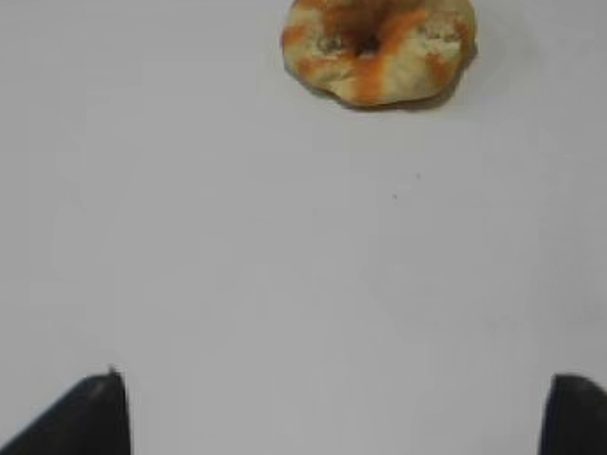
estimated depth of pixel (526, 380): 14 inches
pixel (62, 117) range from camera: 18 inches
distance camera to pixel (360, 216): 16 inches
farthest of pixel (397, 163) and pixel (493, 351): Pixel (397, 163)
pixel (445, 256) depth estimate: 15 inches
